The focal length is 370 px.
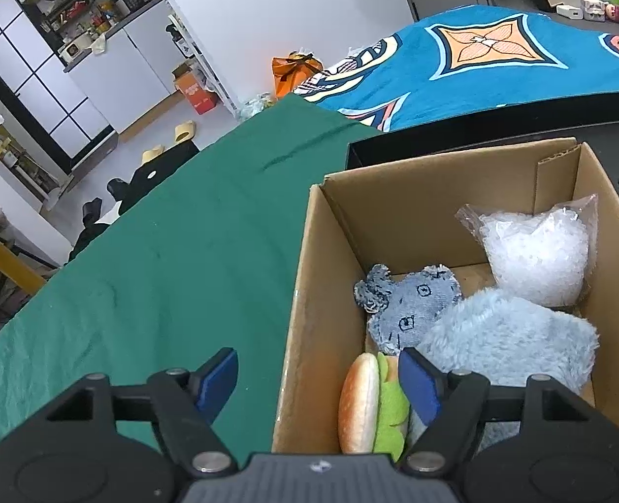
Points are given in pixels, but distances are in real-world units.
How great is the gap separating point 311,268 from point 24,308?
67.7 cm

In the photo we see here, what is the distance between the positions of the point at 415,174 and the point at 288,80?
1.219 m

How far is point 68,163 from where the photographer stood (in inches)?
103.09

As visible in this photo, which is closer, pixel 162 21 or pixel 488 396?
pixel 488 396

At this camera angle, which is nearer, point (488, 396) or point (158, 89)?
point (488, 396)

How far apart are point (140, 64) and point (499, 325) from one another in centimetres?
261.3

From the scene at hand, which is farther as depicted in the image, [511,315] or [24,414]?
[24,414]

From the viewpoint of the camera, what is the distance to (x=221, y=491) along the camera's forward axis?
0.161ft

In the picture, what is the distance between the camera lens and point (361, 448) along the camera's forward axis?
13.0 centimetres

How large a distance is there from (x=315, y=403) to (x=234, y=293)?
20.2cm

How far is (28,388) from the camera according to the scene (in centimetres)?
40.7

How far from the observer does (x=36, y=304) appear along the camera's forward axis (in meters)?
0.528

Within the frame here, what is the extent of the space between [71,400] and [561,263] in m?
0.203

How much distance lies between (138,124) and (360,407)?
267.5cm

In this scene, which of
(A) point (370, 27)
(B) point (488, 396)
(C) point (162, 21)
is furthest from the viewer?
(C) point (162, 21)

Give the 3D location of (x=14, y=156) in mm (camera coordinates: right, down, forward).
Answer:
(-2333, -777, 2123)

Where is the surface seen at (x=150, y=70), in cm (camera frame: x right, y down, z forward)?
(-107.9, -123.0, 210.4)

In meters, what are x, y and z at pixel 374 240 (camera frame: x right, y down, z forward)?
(0.040, -0.007, 0.224)

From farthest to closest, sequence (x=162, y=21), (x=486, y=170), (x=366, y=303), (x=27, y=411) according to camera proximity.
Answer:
(x=162, y=21), (x=27, y=411), (x=366, y=303), (x=486, y=170)

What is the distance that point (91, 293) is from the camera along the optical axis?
1.504ft

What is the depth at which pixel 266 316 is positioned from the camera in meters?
0.297

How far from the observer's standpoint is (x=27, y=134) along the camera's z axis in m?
2.262

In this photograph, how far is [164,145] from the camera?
6.231 ft
